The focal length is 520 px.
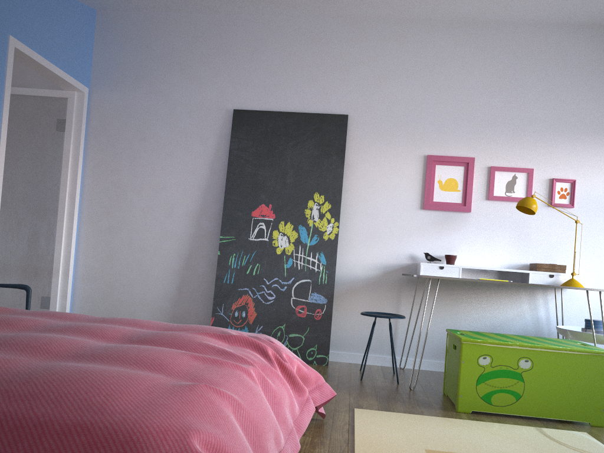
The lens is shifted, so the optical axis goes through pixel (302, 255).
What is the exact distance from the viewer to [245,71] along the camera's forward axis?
4387 mm

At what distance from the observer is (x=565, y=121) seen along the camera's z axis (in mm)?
4125

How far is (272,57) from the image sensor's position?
4.37m

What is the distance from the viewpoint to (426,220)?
4.21m

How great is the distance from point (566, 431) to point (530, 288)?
1613 millimetres

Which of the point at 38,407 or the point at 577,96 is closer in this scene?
the point at 38,407

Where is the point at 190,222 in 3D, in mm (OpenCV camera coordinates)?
(-937, -279, 4401)

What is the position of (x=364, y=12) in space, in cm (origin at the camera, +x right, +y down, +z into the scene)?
(49, -191, 412)

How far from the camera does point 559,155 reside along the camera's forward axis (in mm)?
4120

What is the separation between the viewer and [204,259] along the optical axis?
4.38 m

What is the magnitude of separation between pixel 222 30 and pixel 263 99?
2.30 feet

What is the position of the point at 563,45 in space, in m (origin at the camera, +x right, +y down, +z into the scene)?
(2.07, -1.66, 4.14)

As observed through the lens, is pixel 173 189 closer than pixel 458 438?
No

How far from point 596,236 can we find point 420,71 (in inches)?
75.0

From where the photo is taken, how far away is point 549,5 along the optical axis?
364 centimetres

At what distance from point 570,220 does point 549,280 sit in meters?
0.56

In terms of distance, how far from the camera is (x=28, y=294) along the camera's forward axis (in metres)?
3.20

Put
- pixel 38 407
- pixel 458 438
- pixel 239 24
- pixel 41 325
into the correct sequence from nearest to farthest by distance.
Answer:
pixel 38 407
pixel 41 325
pixel 458 438
pixel 239 24

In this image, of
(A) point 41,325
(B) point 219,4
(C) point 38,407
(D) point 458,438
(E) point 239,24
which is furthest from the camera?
(E) point 239,24

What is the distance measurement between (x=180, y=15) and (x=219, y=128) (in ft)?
3.41

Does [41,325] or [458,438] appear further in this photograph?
[458,438]

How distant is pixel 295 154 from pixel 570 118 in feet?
7.19

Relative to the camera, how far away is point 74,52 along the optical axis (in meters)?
4.23
